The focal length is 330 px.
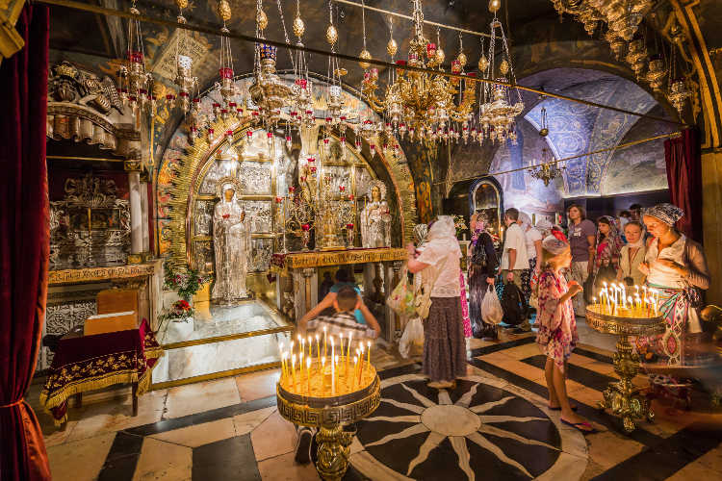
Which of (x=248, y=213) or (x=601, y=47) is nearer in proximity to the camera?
(x=601, y=47)

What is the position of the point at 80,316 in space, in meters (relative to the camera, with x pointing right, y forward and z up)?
(-4.20, 4.98, -1.14)

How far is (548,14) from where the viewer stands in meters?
7.25

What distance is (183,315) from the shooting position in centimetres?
598

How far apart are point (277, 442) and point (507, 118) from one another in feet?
16.8

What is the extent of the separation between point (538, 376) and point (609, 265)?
10.1ft

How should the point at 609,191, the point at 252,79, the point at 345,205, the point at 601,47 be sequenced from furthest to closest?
the point at 609,191 → the point at 345,205 → the point at 252,79 → the point at 601,47

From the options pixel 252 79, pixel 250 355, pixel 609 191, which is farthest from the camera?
pixel 609 191

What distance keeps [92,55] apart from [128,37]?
105cm

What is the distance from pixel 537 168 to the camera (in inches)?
526

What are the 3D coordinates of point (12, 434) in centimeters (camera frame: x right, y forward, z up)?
(-174, 167, -97)

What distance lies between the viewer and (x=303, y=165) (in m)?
9.02

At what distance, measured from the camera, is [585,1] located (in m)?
3.19

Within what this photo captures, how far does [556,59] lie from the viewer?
7168mm

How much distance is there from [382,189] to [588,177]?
8.89m

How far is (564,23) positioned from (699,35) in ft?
9.55

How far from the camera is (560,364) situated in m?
3.07

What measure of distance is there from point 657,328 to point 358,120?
8606mm

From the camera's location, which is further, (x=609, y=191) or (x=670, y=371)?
(x=609, y=191)

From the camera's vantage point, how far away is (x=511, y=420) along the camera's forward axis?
3.28m

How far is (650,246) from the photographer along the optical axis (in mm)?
4078

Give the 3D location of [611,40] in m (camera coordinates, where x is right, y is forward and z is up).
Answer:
(2.69, 3.57, 2.14)

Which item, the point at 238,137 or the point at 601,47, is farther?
the point at 238,137
